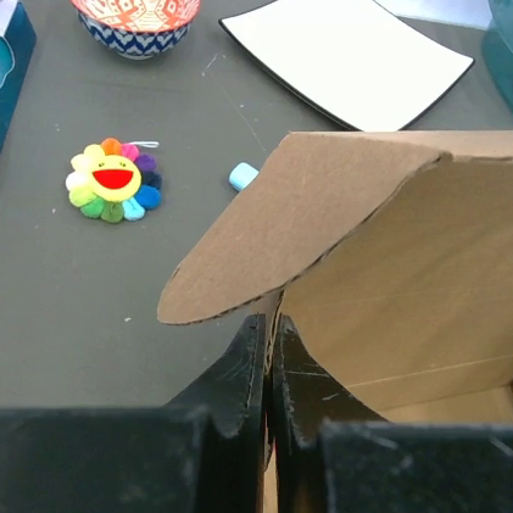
Query: From the camera's view, is it untrue that the plush flower seen at <112, 185> is not to the left of the blue marker seen at <240, 174>?
Result: yes
Query: Were the wrist camera rolled upside down about its lens axis, would the blue marker seen at <240, 174> show up to the left or right of the plush flower seen at <112, 185>?
Result: left
